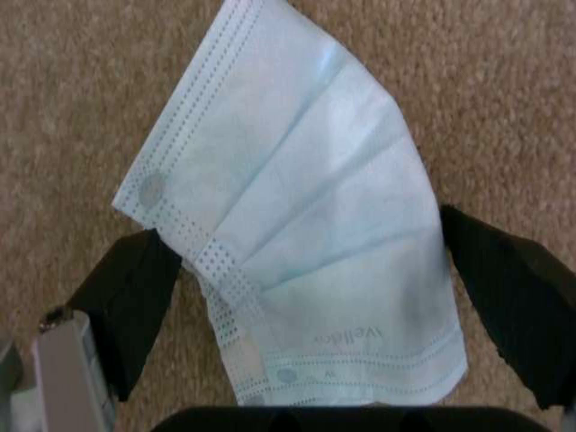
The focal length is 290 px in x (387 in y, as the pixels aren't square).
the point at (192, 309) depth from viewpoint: 4.8 inches
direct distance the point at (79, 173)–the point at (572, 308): 6.4 inches
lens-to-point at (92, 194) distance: 4.7 inches
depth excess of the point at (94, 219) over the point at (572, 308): 2.1 inches
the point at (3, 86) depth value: 4.5 inches
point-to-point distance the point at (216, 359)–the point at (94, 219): 2.6 inches
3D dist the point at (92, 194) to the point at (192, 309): 2.1 inches
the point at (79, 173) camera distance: 4.6 inches
